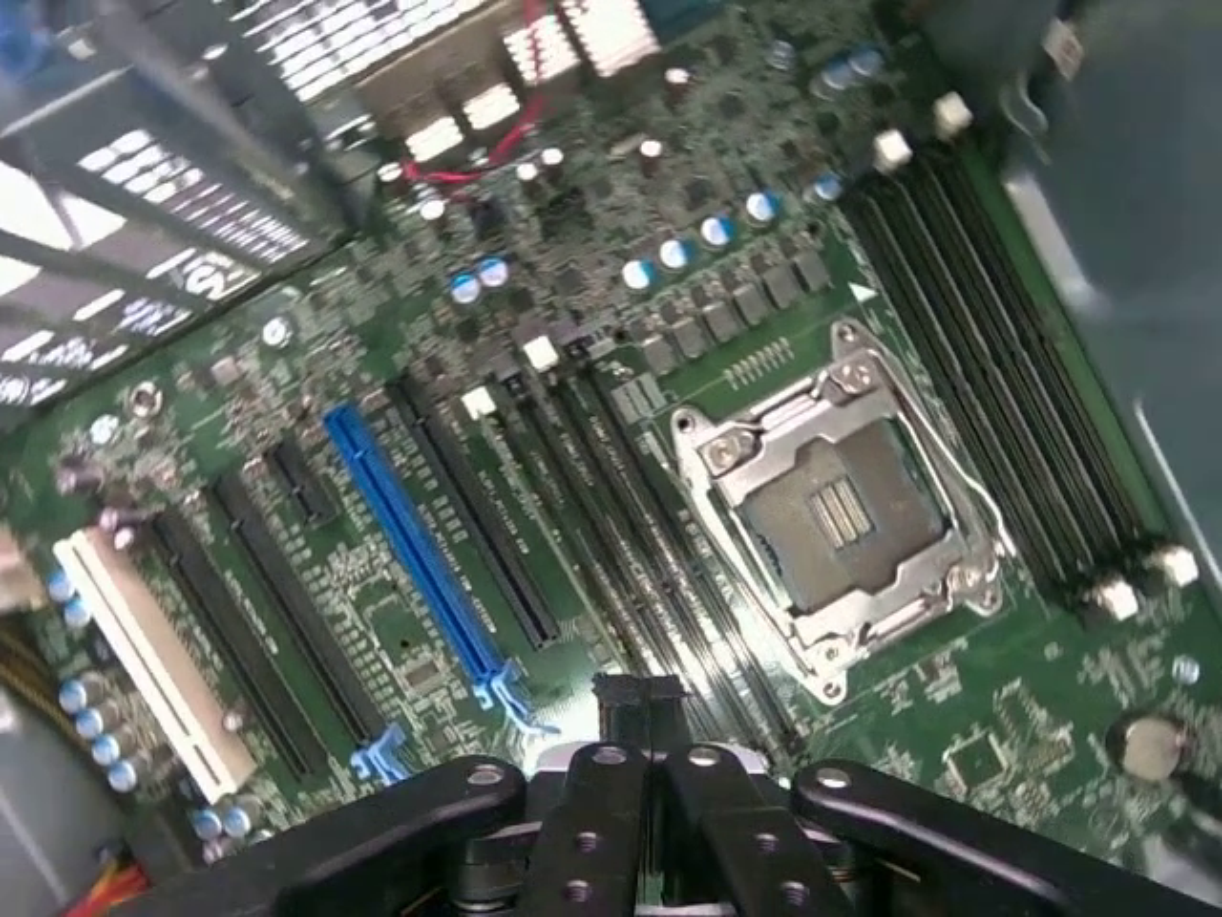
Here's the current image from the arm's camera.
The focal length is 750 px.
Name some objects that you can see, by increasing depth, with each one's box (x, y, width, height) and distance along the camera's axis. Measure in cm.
white PCI slot: [53, 529, 203, 273], 21.0 cm
blue capacitor: [477, 256, 33, 32], 21.3 cm
blue capacitor: [451, 273, 30, 33], 21.3 cm
black RAM slot: [263, 439, 75, 86], 21.4 cm
green motherboard: [0, 0, 1222, 867], 21.5 cm
blue capacitor: [621, 260, 36, 32], 21.5 cm
blue capacitor: [61, 596, 31, 34], 21.5 cm
blue capacitor: [701, 216, 34, 34], 21.5 cm
blue capacitor: [745, 191, 36, 34], 21.6 cm
blue capacitor: [659, 239, 34, 32], 21.6 cm
blue PCIe slot: [323, 405, 217, 327], 21.7 cm
black PCIe slot: [386, 378, 173, 272], 22.1 cm
blue capacitor: [191, 808, 32, 33], 22.1 cm
black PCIe slot: [206, 470, 180, 275], 22.2 cm
black PCIe slot: [149, 510, 179, 268], 22.2 cm
black PCIe slot: [546, 373, 222, 368], 22.3 cm
silver CPU socket: [672, 321, 338, 382], 22.7 cm

